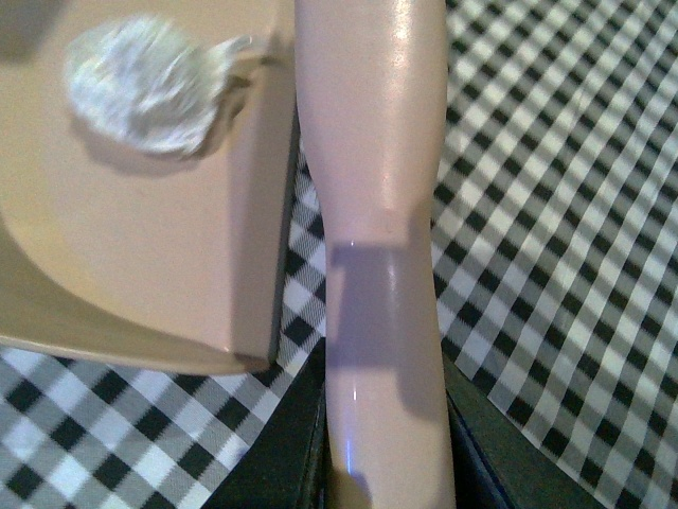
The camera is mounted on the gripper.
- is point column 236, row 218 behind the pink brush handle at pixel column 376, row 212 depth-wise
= yes
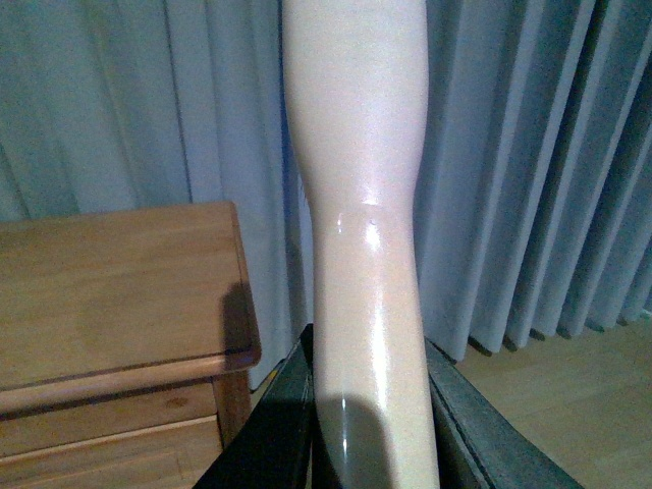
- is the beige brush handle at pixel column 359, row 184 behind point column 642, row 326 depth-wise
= no
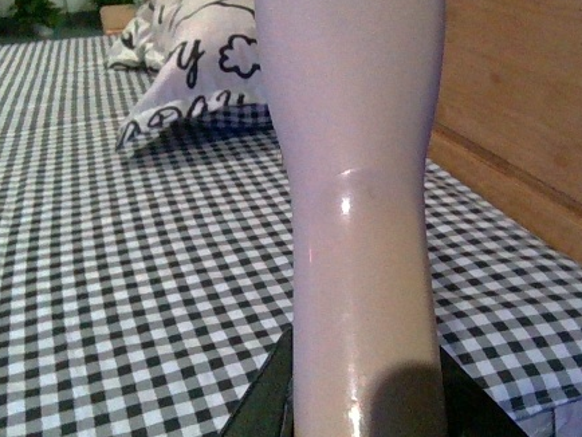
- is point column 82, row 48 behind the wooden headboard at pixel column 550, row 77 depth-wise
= yes
